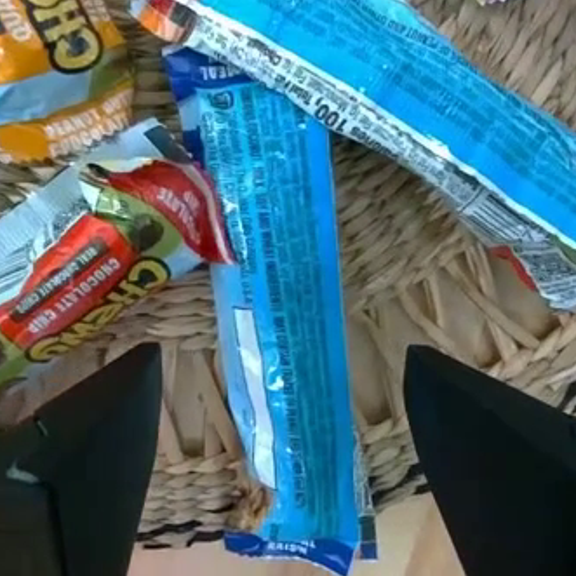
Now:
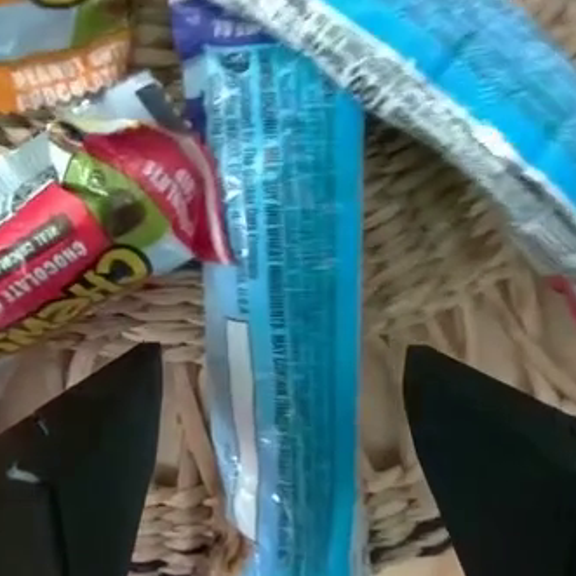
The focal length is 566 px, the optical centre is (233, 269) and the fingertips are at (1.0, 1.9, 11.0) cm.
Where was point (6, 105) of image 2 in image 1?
[41, 153]
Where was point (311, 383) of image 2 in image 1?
[309, 353]
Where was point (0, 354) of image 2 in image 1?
[53, 355]
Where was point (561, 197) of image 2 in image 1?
[491, 185]
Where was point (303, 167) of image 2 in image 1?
[284, 181]
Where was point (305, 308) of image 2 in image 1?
[298, 293]
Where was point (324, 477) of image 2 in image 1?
[326, 429]
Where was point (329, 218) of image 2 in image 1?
[309, 219]
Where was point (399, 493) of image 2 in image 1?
[392, 441]
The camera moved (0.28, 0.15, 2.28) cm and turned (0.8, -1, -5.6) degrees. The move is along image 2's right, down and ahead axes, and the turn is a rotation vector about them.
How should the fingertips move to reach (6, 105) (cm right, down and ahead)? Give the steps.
Match in image 1: (41, 153)
Lens distortion: small
Without the rotation = (41, 153) rotated by (-0.8, 1, 5.6) degrees = (64, 144)
Shift in x = 64 − 6 = 58 px
Pixels from centre = 64 − 233 = -169 px
Depth = (focal length × move right − pixels from centre × move ahead) ÷ shift = (566 × 0.28 − (-169) × 2.28) ÷ 58 = (158.48 − (-385.32)) ÷ 58 = 543.8 ÷ 58 = 9.4 cm
Right of the camera = (x − centre x) × depth ÷ focal length = (6 − 233) × 9.4 ÷ 566 = -3.8 cm
Down from the camera = (y − centre y) × depth ÷ focal length = (105 − 269) × 9.4 ÷ 566 = -2.7 cm
From the fingertips = (right, down, depth) − fingertips = (-3.8, -2.7, 9.4) − (1.0, 1.9, 11.0) = (-4.8, -4.6, -1.6) cm
Is that point where the fingertips would close? no
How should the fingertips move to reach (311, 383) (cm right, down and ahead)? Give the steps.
Match in image 1: (309, 353)
Lens distortion: small
Without the rotation = (309, 353) rotated by (-0.8, 1, 5.6) degrees = (310, 369)
Shift in y = 369 − 383 = -14 px
Pixels from centre = 369 − 269 = 100 px
Depth = (focal length × move down − pixels from centre × move ahead) ÷ shift = (566 × 0.15 − 100 × 2.28) ÷ (-14) = (84.9 − 228) ÷ (-14) = -143.1 ÷ (-14) = 10.2 cm
Right of the camera = (x − centre x) × depth ÷ focal length = (311 − 233) × 10.2 ÷ 566 = 1.4 cm
Down from the camera = (y − centre y) × depth ÷ focal length = (383 − 269) × 10.2 ÷ 566 = 2.1 cm
From the fingertips = (right, down, depth) − fingertips = (1.4, 2.1, 10.2) − (1.0, 1.9, 11.0) = (0.4, 0.2, -0.8) cm
Is that point where the fingertips would close? yes
